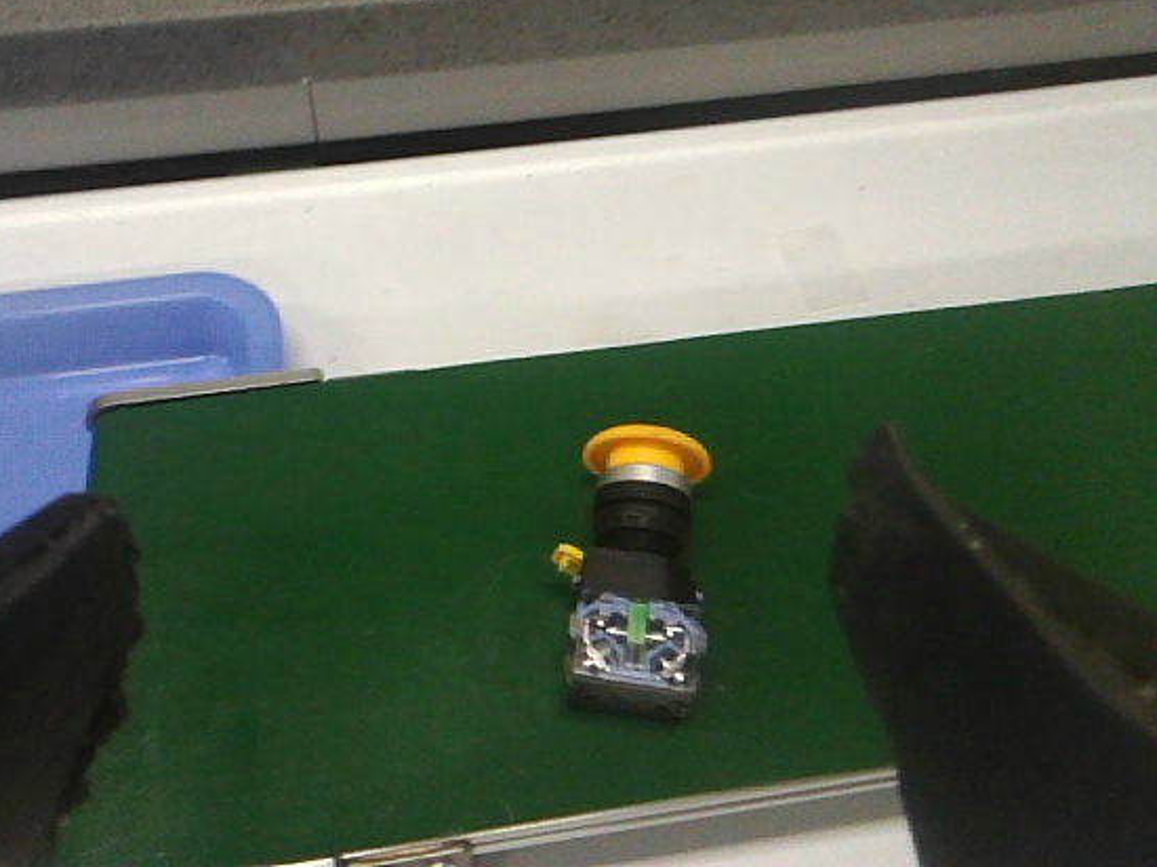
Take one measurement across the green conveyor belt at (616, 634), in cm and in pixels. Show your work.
Actual size: about 14.3 cm
Opposite edges: (584, 353), (636, 801)
Apparent size = sqrt((636 - 584)^2 + (801 - 353)^2) = 451 px
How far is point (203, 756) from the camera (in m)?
0.276
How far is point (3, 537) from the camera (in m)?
0.097
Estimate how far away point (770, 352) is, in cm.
36.1
